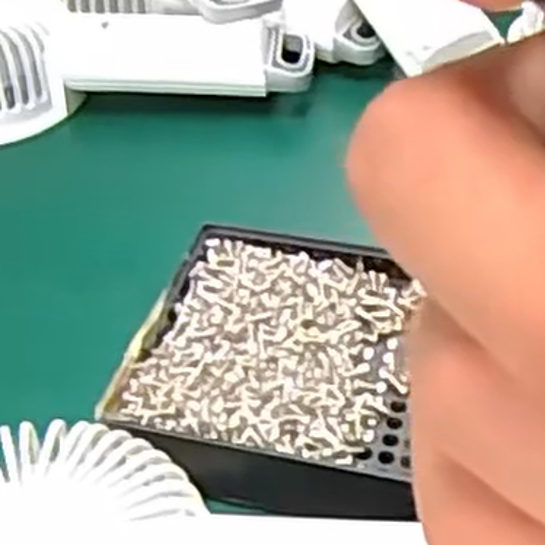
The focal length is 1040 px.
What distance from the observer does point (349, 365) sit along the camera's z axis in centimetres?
29.7

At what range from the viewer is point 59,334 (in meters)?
0.336

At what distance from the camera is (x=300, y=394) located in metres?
0.287

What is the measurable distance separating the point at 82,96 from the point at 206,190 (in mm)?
66

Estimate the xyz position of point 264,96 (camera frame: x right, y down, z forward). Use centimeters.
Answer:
(-0.3, -7.2, 42.5)

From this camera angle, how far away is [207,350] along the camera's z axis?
0.298 meters

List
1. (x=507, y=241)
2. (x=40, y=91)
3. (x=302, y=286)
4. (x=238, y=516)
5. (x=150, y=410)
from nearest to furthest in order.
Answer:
1. (x=507, y=241)
2. (x=238, y=516)
3. (x=150, y=410)
4. (x=302, y=286)
5. (x=40, y=91)

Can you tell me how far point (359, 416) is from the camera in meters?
0.284

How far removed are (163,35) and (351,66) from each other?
80mm

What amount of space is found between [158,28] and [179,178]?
0.215 ft

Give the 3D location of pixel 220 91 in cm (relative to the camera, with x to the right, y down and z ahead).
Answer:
(-2.1, -7.4, 42.3)

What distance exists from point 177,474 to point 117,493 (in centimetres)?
1.5

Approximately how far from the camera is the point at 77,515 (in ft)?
0.753

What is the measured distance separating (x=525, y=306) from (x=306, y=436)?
0.603 feet

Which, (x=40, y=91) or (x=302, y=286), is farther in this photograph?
(x=40, y=91)

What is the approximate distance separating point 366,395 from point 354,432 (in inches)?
0.51

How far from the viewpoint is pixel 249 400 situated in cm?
28.4

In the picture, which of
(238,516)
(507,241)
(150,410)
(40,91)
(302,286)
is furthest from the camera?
(40,91)

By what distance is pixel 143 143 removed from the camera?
16.72 inches

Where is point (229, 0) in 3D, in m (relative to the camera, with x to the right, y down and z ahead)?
(-0.017, -0.110, 0.421)

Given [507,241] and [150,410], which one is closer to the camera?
[507,241]

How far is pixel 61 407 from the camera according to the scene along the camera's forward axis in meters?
0.314
